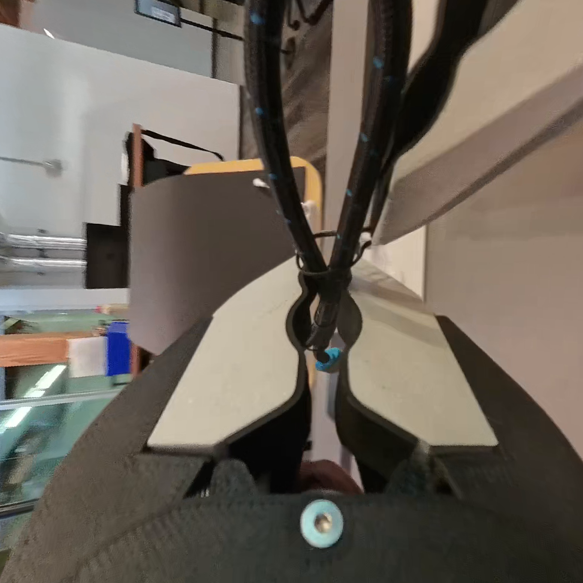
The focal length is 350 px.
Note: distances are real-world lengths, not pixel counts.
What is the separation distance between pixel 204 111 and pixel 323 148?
9.218 feet

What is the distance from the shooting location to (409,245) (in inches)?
19.86

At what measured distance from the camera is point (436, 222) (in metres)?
0.46

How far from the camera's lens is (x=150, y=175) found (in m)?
1.68

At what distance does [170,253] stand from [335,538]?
56.4cm

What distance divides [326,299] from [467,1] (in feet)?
0.27

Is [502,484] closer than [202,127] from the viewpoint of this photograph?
Yes

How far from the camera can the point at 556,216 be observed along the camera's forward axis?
306mm

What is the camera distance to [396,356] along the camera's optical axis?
3.11 inches

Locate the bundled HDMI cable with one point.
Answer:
(327,50)

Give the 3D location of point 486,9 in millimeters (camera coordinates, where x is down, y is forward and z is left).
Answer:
(-65, 74, -45)

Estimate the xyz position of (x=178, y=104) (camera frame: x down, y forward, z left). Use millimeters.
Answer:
(-2335, 4392, 1359)

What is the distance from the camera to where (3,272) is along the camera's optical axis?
3.90 m

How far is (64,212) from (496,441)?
493.6cm

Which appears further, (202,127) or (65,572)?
(202,127)

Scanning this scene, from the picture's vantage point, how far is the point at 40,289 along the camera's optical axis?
366.3 cm

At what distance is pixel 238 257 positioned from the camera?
0.50 meters
